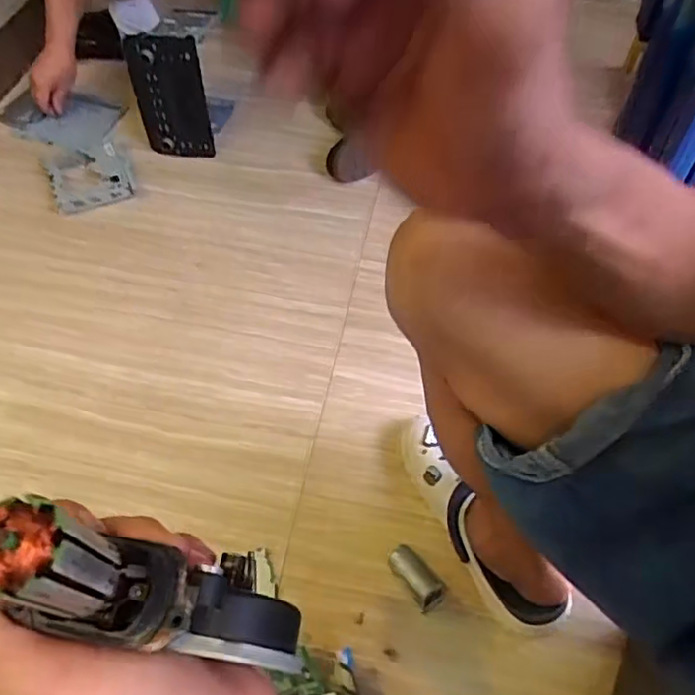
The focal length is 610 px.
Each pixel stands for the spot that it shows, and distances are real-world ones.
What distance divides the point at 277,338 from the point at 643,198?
26.51 inches

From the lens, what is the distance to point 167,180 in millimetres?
1052

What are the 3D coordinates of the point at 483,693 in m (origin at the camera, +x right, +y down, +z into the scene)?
(0.144, 0.365, 0.641)

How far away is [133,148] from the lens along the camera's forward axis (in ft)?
3.605

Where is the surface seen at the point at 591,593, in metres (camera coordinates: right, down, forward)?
(0.178, 0.180, 0.447)

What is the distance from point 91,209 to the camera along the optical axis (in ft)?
3.314

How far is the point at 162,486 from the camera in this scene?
759 mm

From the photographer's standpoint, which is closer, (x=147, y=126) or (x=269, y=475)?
(x=269, y=475)

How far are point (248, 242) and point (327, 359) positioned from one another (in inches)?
9.97

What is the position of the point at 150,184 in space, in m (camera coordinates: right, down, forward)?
(-0.338, -0.279, 1.042)

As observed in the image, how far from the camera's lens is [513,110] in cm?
18.4

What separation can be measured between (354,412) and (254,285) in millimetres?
261

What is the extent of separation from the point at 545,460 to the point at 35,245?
0.868m

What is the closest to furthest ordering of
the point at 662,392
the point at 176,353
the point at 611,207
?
1. the point at 611,207
2. the point at 662,392
3. the point at 176,353

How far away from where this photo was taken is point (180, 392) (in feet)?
2.751

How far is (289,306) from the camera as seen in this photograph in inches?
36.40

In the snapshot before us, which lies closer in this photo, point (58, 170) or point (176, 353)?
point (176, 353)

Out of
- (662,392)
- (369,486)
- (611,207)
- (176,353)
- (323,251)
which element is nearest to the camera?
(611,207)

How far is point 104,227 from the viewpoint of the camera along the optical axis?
39.08 inches

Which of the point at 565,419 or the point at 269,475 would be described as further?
the point at 269,475

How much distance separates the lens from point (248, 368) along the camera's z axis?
2.816 feet

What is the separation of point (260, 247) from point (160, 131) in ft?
0.962

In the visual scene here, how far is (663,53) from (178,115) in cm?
73.6
